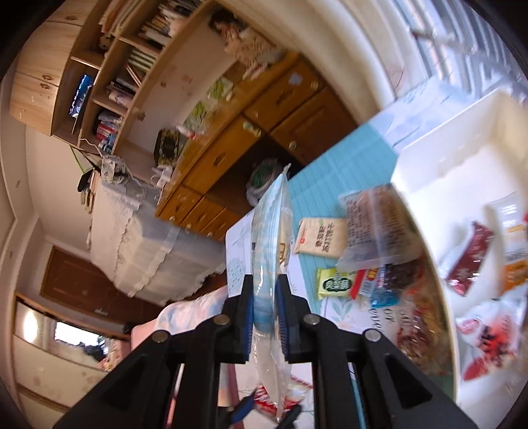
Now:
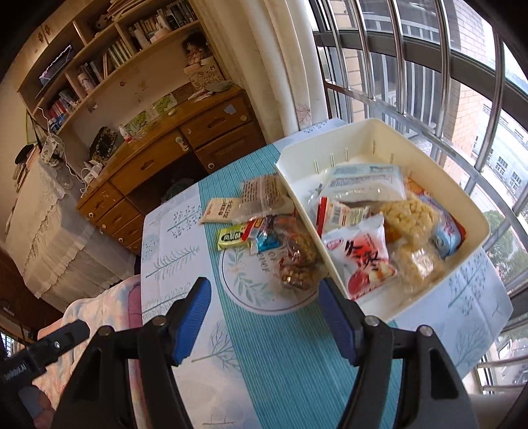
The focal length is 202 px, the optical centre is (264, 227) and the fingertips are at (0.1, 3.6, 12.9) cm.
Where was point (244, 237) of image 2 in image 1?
[354, 292]
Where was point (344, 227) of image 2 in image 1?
[485, 302]
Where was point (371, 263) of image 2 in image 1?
[498, 359]
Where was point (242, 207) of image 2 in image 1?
[350, 249]
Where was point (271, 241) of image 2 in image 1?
[387, 298]
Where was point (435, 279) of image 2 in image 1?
out of view
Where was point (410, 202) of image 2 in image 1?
out of view
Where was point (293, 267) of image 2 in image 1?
[412, 341]
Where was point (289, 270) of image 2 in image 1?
[408, 345]
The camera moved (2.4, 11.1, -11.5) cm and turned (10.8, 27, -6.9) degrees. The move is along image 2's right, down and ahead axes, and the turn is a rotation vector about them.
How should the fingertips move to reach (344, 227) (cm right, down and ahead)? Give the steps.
Same point in image 1: (485, 302)
Lens distortion: too large to triangulate
Depth ≈ 26.2 cm
Right of the camera ≈ 10.9 cm
Down from the camera ≈ 0.0 cm
From the fingertips = (right, down, depth) - fingertips = (10.9, 0.0, 26.2) - (0.1, 3.6, 12.9) = (10.8, -3.6, 13.3) cm
If I closed now, would that point be between the fingertips? no
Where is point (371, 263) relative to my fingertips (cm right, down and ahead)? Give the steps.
Same point in image 1: (498, 359)
Lens distortion: too large to triangulate
Depth ≈ 22.0 cm
Right of the camera ≈ 13.1 cm
Down from the camera ≈ 4.4 cm
From the fingertips = (right, down, depth) - fingertips = (13.1, 4.4, 22.0) - (0.1, 3.6, 12.9) = (13.0, 0.8, 9.1) cm
If I closed now, would that point be between the fingertips? no
